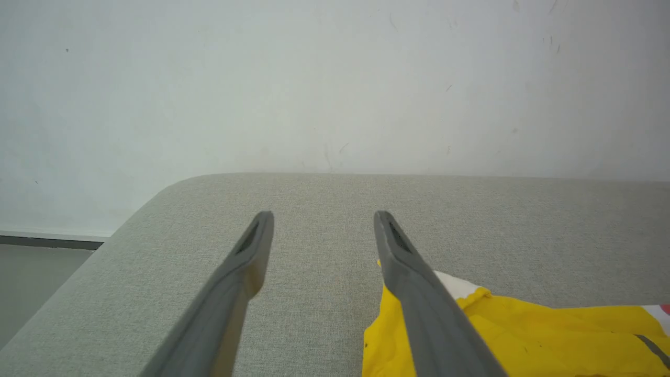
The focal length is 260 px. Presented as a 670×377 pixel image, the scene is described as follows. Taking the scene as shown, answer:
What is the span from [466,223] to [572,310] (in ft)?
0.413

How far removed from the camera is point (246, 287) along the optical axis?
2.94 inches

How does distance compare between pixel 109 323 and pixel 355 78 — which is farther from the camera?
pixel 355 78

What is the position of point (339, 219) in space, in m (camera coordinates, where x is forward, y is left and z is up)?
(0.332, -0.009, -0.049)

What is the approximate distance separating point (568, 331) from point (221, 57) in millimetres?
613

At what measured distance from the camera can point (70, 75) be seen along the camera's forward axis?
0.525 meters

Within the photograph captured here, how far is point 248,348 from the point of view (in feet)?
0.658

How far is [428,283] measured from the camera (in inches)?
2.64

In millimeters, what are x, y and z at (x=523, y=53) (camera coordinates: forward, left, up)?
(452, -342, 231)

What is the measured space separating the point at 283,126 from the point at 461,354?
0.551 m

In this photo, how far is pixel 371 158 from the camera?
1.931ft

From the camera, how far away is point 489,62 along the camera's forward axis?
46.4 cm

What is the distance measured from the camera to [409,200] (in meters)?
0.359

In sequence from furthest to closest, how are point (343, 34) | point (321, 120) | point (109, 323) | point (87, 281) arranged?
point (321, 120) > point (343, 34) > point (87, 281) > point (109, 323)

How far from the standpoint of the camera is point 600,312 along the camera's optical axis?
19.8 centimetres

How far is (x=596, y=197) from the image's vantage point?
339 millimetres

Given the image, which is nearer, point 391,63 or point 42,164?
point 391,63

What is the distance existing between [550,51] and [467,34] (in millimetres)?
157

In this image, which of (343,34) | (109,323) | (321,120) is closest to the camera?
(109,323)

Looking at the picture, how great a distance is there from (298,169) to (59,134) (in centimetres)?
58.8

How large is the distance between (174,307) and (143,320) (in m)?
0.027

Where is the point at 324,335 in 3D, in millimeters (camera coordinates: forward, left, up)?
(205, 7, -124)
